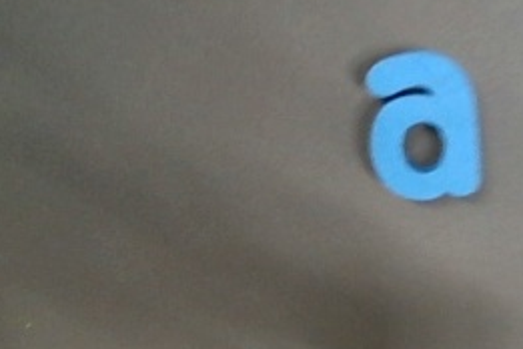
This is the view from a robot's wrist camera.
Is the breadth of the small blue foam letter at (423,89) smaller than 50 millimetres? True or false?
true
